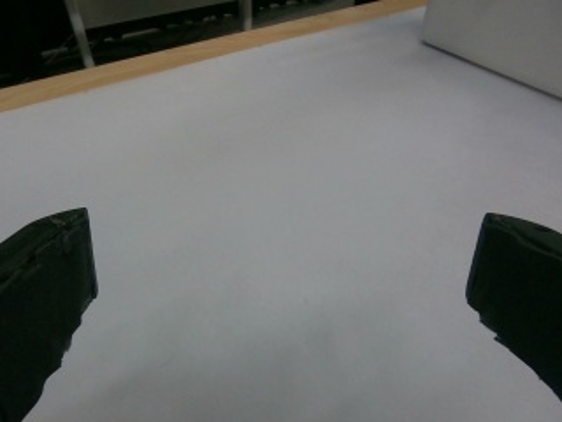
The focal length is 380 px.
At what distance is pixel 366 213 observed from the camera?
0.254 m

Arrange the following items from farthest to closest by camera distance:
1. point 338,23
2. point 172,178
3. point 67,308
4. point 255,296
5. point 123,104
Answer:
point 338,23 > point 123,104 > point 172,178 > point 255,296 > point 67,308

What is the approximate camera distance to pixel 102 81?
0.400 metres

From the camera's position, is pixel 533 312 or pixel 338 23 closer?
pixel 533 312

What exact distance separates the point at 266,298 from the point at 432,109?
0.805 ft

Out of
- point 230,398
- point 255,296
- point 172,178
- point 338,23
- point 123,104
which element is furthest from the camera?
point 338,23

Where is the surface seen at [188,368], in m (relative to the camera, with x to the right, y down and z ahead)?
(-0.043, 0.073, 0.174)

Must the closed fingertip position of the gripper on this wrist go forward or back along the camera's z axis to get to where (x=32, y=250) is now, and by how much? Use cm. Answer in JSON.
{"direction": "back", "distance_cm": 4.7}

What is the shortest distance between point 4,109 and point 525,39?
1.631 ft

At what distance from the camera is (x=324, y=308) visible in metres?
0.202

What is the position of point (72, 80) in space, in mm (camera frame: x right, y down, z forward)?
(-231, -146, 403)

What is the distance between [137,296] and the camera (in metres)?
0.199

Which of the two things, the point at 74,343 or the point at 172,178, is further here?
the point at 172,178

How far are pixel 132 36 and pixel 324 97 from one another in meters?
2.010

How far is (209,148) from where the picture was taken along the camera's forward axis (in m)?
0.295

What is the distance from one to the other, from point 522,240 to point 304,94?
30.4 centimetres

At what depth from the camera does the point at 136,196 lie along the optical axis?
253 mm

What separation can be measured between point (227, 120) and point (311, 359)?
8.43 inches

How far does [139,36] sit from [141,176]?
2060 millimetres

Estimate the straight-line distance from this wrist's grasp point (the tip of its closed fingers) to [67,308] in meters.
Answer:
0.060

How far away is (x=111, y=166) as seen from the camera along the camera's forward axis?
0.274 m

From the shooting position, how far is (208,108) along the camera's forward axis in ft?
1.105

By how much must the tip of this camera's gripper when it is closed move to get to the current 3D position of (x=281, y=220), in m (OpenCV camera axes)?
(0.001, -0.001, 0.131)

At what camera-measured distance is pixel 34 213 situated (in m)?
0.235

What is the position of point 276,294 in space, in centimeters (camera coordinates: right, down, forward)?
(-0.3, 4.5, 20.6)

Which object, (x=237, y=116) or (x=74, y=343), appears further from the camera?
(x=237, y=116)

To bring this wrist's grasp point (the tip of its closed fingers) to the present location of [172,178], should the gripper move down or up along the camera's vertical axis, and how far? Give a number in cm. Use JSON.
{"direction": "up", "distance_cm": 3.1}
